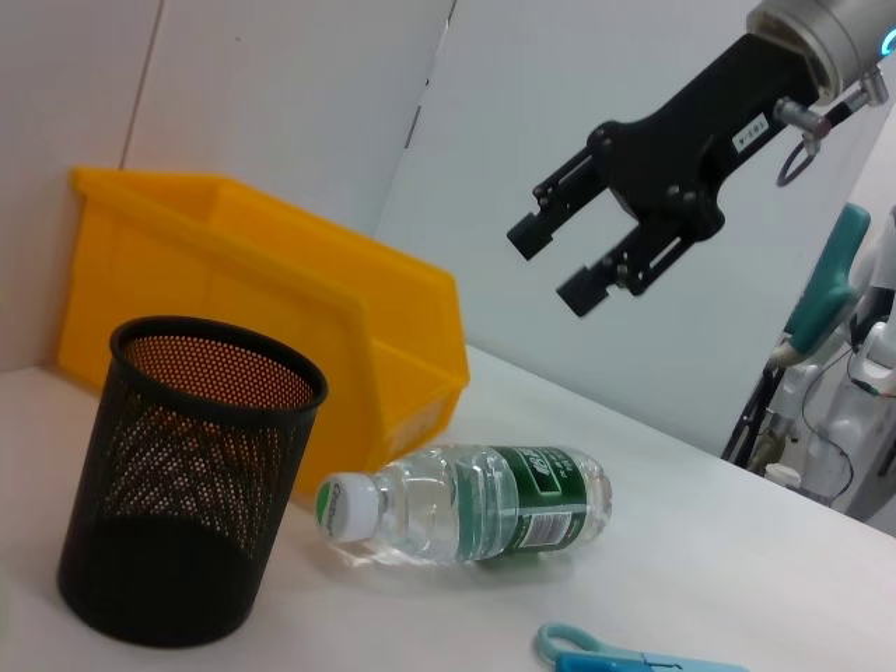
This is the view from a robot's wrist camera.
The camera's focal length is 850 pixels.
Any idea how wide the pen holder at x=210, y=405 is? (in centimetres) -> 7.6 centimetres.
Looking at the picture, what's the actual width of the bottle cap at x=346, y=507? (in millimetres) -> 30 millimetres.
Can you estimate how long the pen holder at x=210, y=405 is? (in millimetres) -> 129 millimetres.
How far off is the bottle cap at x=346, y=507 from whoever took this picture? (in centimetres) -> 37.7 centimetres.
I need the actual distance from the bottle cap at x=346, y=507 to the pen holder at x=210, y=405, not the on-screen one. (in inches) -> 4.2 inches.
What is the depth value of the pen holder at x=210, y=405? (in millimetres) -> 292 millimetres.
